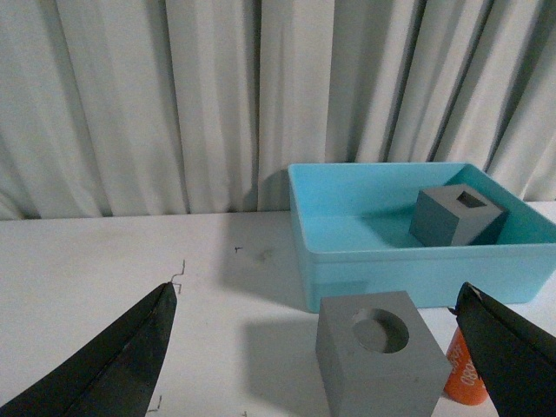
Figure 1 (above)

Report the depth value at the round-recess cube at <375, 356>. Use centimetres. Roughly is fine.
~28 centimetres

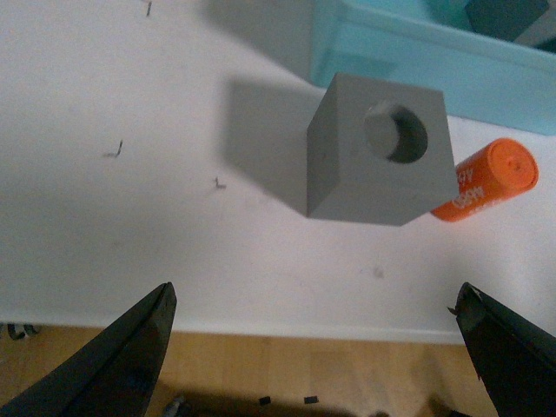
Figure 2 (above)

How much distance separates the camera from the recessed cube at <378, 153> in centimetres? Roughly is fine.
~26 centimetres

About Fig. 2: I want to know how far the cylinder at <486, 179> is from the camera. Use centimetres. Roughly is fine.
~26 centimetres

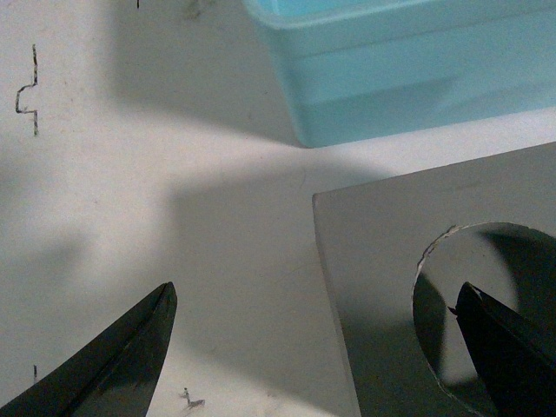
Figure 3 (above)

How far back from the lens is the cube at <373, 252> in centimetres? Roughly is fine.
~10 centimetres

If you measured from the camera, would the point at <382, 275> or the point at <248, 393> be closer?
the point at <382, 275>

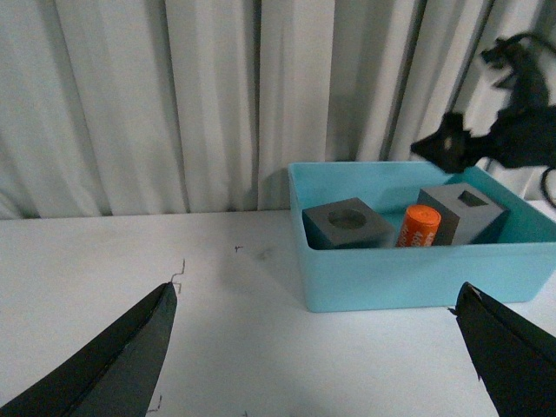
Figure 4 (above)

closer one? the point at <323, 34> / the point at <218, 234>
the point at <323, 34>

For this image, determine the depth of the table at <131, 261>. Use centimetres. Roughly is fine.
~51 centimetres

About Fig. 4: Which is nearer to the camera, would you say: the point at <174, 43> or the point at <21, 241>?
the point at <174, 43>

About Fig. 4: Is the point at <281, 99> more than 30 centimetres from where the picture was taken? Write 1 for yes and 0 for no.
1

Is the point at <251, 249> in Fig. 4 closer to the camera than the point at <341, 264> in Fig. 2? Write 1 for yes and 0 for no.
0

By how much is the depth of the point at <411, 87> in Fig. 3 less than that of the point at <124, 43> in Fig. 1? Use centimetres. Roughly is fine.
31 centimetres

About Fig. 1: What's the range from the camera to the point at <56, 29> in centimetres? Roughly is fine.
~44 centimetres

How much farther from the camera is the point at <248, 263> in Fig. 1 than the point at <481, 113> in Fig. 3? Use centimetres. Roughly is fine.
33 centimetres

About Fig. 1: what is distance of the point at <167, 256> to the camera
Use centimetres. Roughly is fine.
~52 centimetres

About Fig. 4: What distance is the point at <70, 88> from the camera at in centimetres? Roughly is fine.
~49 centimetres

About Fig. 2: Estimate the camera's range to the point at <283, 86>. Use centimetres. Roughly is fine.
~34 centimetres

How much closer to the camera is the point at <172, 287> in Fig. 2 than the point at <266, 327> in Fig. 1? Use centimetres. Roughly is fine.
31 centimetres

